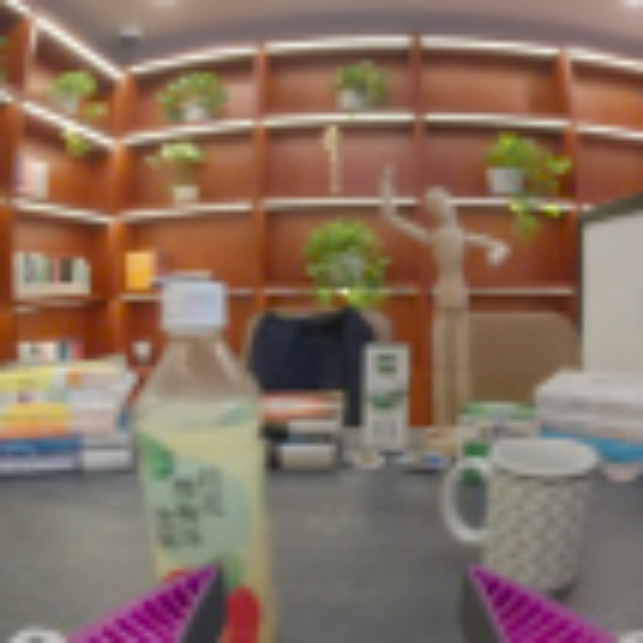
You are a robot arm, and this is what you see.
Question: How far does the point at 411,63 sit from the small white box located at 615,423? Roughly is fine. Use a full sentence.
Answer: The distance from the small white box located at 615,423 to the point at 411,63 is 236 cm.

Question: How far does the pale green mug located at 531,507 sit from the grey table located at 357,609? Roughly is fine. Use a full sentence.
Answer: The distance from the grey table located at 357,609 to the pale green mug located at 531,507 is 13 cm.

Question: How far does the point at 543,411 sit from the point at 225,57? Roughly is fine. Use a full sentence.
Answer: The distance from the point at 225,57 to the point at 543,411 is 256 cm.

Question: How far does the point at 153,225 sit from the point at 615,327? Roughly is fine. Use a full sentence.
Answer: The distance from the point at 615,327 to the point at 153,225 is 241 cm.

